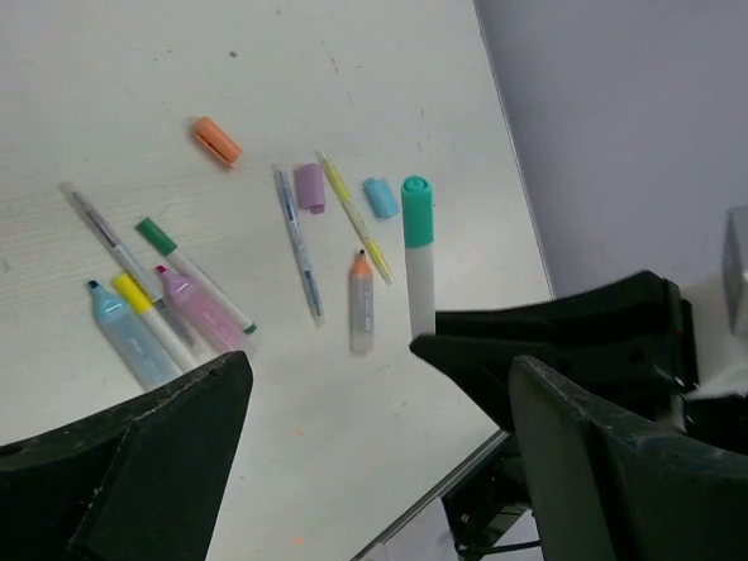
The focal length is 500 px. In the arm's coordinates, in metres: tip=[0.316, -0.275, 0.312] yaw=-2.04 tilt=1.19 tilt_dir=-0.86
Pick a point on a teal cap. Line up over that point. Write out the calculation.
Teal cap: at (418, 193)
Where the gripper would land: (117, 374)
Gap right in the image ≈ 0.035 m
Gap up in the image ≈ 0.068 m
Image right, in the arm's axes = (cos(yaw), sin(yaw)) = (cos(-2.04), sin(-2.04)) = (-0.452, -0.892)
Image up, in the arm's axes = (-sin(yaw), cos(yaw)) = (0.892, -0.452)
Move = gap right × image right + gap up × image up = 0.035 × (-0.452, -0.892) + 0.068 × (0.892, -0.452) = (0.045, -0.062) m
Target = tip + move = (0.316, -0.275) + (0.045, -0.062) = (0.361, -0.337) m
Length of the move = √(0.045² + (-0.062)²) = 0.077 m
Lined up already (within 0.02 m)? 0.077 ≥ 0.02, so no
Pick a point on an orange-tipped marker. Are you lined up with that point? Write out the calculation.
Orange-tipped marker: at (361, 277)
Where the gripper would land: (117, 374)
Gap right in the image ≈ 0.212 m
Gap up in the image ≈ 0.100 m
Image right, in the arm's axes = (cos(yaw), sin(yaw)) = (cos(-2.04), sin(-2.04)) = (-0.452, -0.892)
Image up, in the arm's axes = (-sin(yaw), cos(yaw)) = (0.892, -0.452)
Move = gap right × image right + gap up × image up = 0.212 × (-0.452, -0.892) + 0.100 × (0.892, -0.452) = (-0.007, -0.234) m
Target = tip + move = (0.316, -0.275) + (-0.007, -0.234) = (0.309, -0.509) m
Length of the move = √((-0.007)² + (-0.234)²) = 0.234 m
Lined up (within 0.02 m)? 0.234 ≥ 0.02, so no
